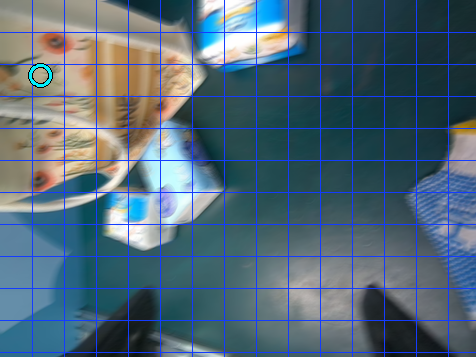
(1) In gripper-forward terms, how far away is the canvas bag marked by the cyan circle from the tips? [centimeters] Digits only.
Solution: 22.4
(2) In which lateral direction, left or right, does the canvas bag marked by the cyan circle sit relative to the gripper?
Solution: left
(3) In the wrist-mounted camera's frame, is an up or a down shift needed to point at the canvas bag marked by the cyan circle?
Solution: up
